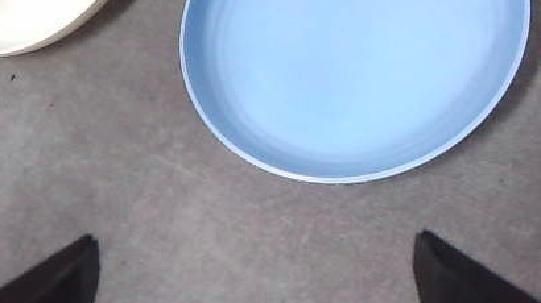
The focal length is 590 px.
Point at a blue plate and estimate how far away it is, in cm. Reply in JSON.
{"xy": [355, 25], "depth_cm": 36.0}
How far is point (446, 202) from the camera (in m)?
0.314
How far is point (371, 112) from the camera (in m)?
0.338
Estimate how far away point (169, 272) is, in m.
0.345
